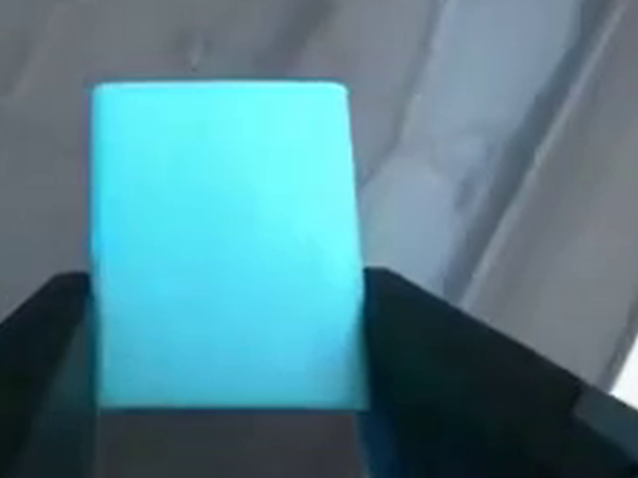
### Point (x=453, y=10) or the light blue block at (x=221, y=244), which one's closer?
The closer one is the light blue block at (x=221, y=244).

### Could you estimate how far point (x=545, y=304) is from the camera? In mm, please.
Roughly 162 mm from the viewpoint.

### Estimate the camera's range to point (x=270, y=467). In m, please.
The camera is 0.153 m from point (x=270, y=467).

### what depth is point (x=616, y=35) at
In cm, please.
Somewhere near 16.8 cm.

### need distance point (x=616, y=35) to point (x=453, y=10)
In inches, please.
roughly 1.1 in

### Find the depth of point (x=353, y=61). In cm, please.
16.2 cm or so.

